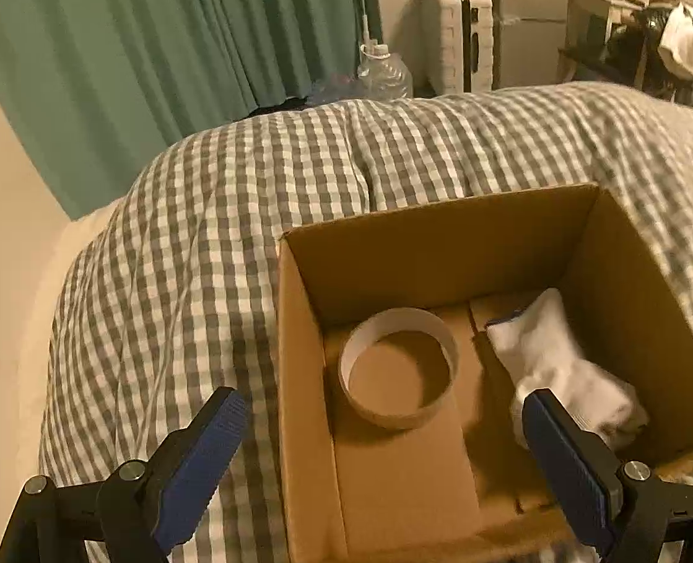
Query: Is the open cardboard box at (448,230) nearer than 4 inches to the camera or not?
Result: nope
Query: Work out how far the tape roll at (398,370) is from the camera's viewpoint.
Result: Looks like 27.2 centimetres.
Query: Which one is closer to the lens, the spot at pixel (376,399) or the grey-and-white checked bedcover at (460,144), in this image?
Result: I'd say the spot at pixel (376,399).
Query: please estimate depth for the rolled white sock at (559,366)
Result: About 20.7 centimetres from the camera.
